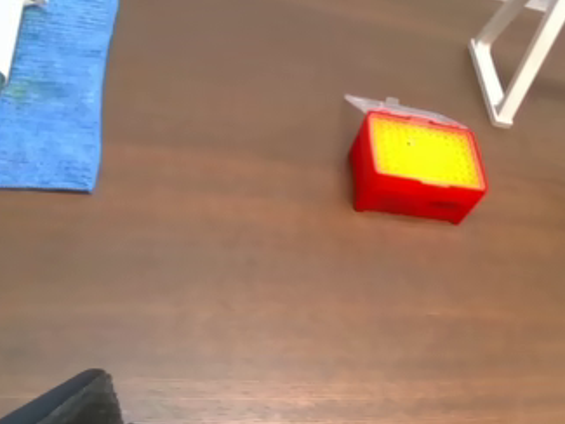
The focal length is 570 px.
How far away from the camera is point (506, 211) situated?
607 millimetres

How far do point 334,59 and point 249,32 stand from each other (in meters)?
0.106

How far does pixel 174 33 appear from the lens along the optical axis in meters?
0.636

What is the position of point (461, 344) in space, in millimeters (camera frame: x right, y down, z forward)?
(161, 120, 492)

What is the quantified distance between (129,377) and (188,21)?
0.410 m

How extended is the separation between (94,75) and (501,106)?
466mm

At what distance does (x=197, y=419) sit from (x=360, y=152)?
11.16 inches

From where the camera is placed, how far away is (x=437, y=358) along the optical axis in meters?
0.478

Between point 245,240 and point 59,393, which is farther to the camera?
point 245,240

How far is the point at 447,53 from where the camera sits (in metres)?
0.758

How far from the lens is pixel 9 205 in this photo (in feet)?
1.543

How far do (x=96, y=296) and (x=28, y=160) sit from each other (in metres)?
0.136

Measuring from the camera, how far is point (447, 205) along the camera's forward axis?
1.799ft

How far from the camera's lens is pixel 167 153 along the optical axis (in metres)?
0.538

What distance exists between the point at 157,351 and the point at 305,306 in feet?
0.401

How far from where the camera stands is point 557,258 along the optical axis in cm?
58.3

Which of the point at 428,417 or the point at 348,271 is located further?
the point at 348,271

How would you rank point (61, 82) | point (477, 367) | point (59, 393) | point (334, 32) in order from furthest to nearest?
point (334, 32) > point (61, 82) > point (477, 367) > point (59, 393)

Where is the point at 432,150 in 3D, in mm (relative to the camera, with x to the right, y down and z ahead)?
(149, -61, 545)

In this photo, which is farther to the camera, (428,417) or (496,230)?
(496,230)

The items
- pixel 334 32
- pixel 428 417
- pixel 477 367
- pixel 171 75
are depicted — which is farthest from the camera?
pixel 334 32

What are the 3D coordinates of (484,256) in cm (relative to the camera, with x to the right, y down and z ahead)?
(20.7, 4.6, 55.8)

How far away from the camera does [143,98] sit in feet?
1.869
